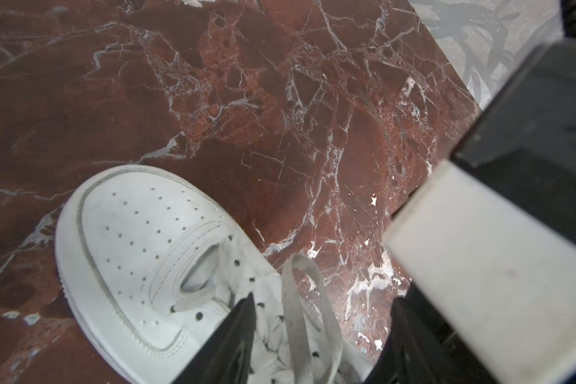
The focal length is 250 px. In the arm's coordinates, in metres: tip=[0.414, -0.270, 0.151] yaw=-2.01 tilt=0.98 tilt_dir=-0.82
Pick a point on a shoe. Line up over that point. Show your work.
Shoe: pixel (159, 262)
Where the gripper would land: (270, 306)
Offset right in the picture ≈ -0.059 m
Offset up in the picture ≈ 0.021 m
Picture right, in the arm's axes = (cos(yaw), sin(yaw)) = (cos(-2.01), sin(-2.01)) = (-0.425, -0.905)
Picture up, in the arm's axes = (-sin(yaw), cos(yaw)) = (0.905, -0.425)
Move = offset right × picture right + offset up × picture up = -0.059 × (-0.425, -0.905) + 0.021 × (0.905, -0.425) = (0.044, 0.044) m
Target = tip + move = (0.414, -0.270) + (0.044, 0.044) = (0.458, -0.226) m
Length of the move = √(0.044² + 0.044²) = 0.062 m
Lined up to begin with (within 0.02 m)? 0.062 ≥ 0.02, so no
